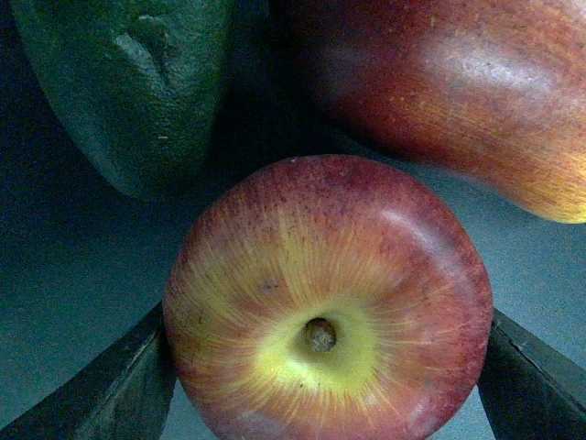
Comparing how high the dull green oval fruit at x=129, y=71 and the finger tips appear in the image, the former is higher.
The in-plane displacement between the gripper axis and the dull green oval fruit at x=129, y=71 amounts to 45 mm to the left and 59 mm up.
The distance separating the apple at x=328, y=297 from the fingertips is 31 mm.
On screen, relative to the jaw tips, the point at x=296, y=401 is lower.
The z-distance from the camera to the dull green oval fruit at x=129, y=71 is 82 mm.
